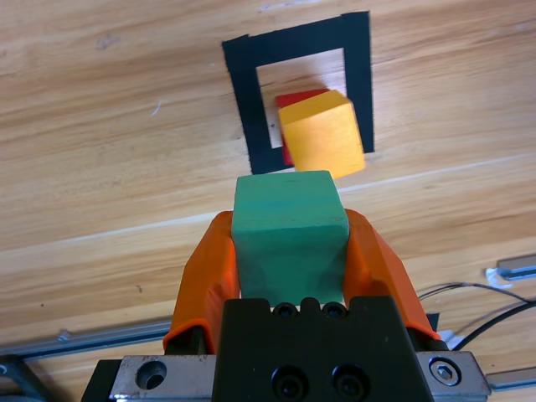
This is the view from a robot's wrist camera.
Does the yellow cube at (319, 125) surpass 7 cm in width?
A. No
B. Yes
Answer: A
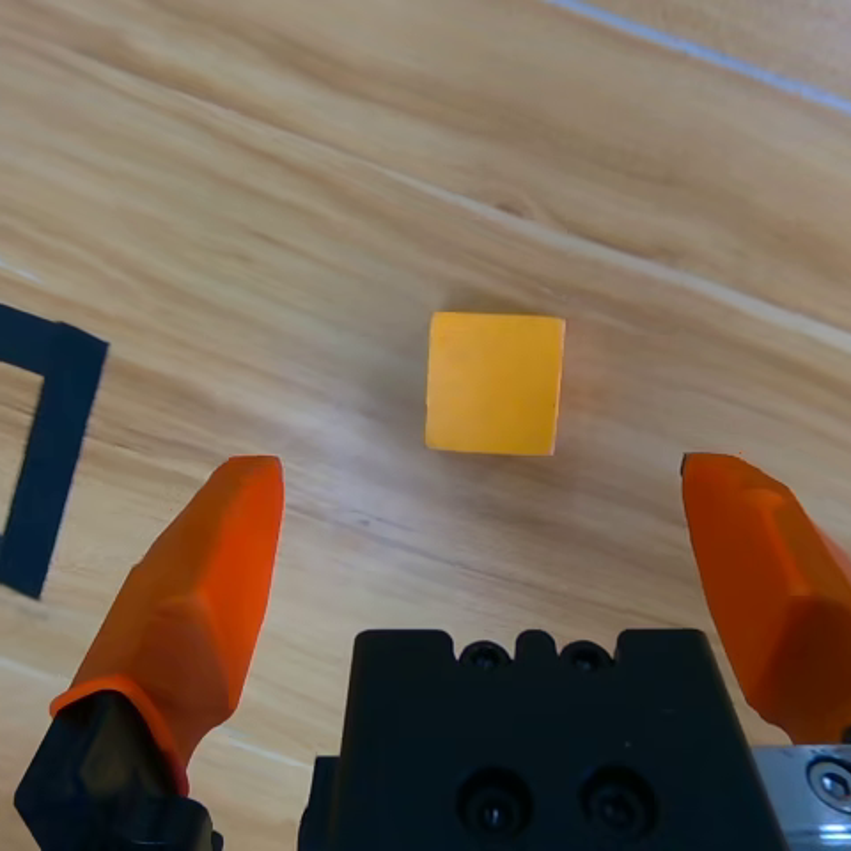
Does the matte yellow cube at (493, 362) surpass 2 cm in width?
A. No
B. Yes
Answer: B
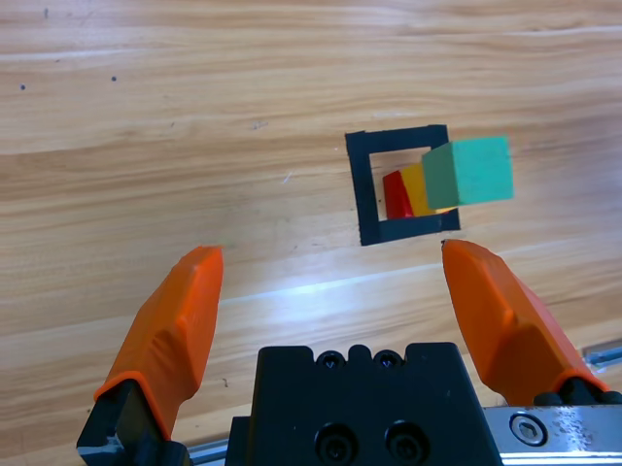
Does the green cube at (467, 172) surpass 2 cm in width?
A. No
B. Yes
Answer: B
